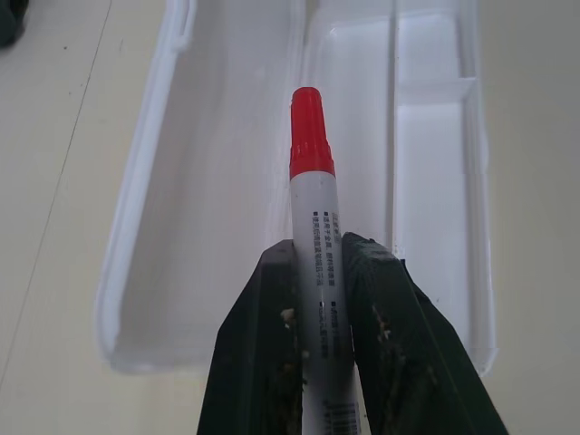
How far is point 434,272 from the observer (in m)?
0.16

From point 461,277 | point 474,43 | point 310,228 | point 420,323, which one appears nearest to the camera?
point 420,323

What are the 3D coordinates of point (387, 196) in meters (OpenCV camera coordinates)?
(0.047, -0.011, 0.171)

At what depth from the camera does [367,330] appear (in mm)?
68

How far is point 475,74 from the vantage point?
0.561 ft

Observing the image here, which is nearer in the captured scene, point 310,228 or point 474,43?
point 310,228

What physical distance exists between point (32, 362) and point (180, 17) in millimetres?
218

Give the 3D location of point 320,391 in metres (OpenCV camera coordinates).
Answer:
(0.006, 0.036, 0.074)

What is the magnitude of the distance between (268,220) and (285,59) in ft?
0.29

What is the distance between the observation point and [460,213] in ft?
0.53

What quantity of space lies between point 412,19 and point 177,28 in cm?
15.4

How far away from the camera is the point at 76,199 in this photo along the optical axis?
0.782 feet

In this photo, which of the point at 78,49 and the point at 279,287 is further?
the point at 78,49

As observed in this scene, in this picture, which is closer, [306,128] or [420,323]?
[420,323]

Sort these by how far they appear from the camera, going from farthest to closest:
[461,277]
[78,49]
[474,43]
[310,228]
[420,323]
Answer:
[78,49] > [474,43] > [461,277] > [310,228] > [420,323]

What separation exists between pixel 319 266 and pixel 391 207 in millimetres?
95

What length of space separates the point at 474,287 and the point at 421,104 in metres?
0.09

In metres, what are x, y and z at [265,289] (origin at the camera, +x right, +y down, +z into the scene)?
(-0.005, 0.014, 0.071)

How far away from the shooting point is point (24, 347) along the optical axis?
0.704 feet

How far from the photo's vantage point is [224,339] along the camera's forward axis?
0.06 metres

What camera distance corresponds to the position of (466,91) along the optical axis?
0.552ft

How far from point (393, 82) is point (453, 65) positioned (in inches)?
1.20

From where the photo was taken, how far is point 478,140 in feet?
0.53
